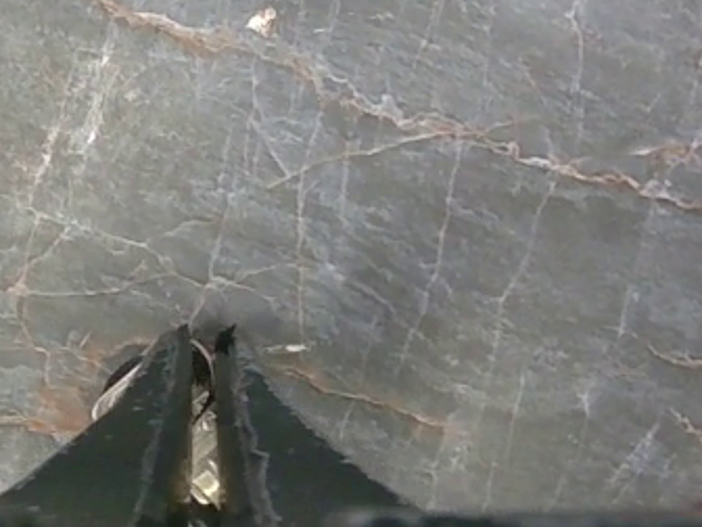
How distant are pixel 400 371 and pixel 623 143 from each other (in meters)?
0.053

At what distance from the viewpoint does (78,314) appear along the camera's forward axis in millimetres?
155

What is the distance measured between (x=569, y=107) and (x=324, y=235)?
1.79 inches

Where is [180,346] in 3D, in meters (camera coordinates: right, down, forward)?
(-0.026, 0.012, 0.134)

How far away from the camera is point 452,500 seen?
16.2 centimetres

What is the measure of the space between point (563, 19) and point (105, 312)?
0.092 metres

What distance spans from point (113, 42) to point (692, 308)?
0.352 feet

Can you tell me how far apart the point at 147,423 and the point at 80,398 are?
0.063 m

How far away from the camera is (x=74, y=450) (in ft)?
0.298

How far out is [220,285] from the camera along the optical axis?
15.6 cm

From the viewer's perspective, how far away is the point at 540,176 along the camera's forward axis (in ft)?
0.515

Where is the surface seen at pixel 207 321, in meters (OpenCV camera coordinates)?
(-0.025, 0.010, 0.157)

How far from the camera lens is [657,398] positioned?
162mm

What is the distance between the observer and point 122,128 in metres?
0.153

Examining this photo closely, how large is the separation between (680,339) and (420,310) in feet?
0.141

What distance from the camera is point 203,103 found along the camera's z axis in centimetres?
15.3

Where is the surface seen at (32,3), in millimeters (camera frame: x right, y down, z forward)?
(-55, -45, 149)

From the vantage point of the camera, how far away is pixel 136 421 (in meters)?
0.099
